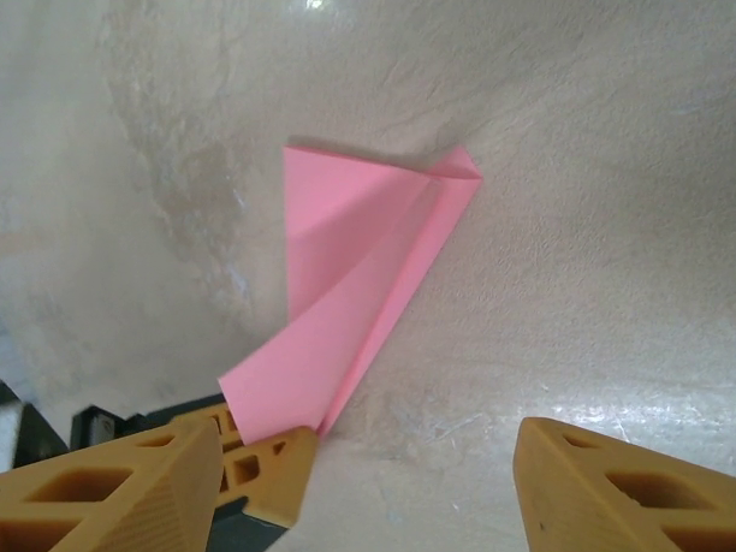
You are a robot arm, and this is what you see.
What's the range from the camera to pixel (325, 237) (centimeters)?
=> 19 centimeters
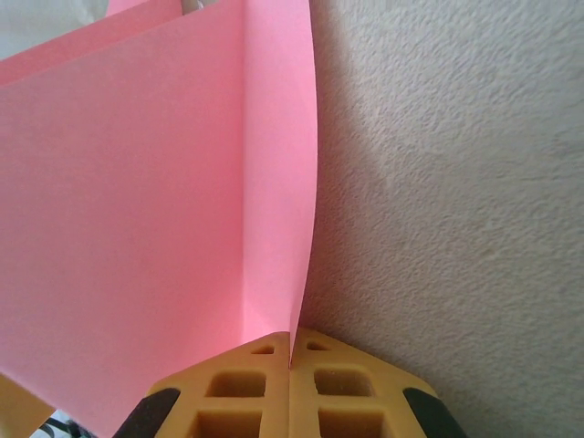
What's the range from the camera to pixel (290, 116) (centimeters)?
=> 8 centimeters
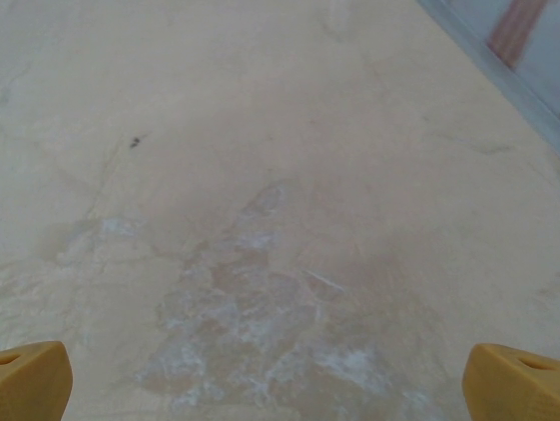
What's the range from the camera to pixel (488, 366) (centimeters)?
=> 9 centimeters
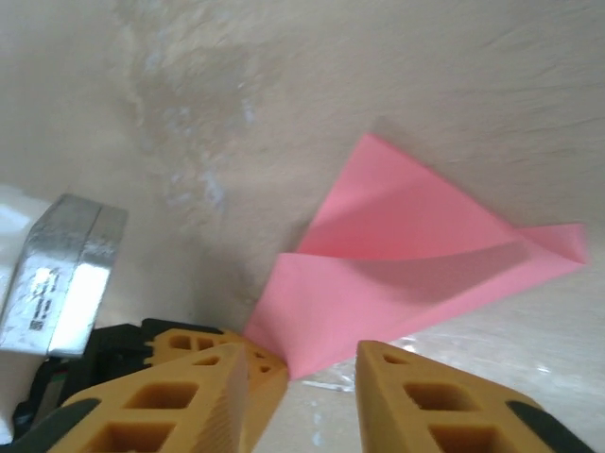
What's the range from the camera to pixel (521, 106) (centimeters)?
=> 12 centimeters
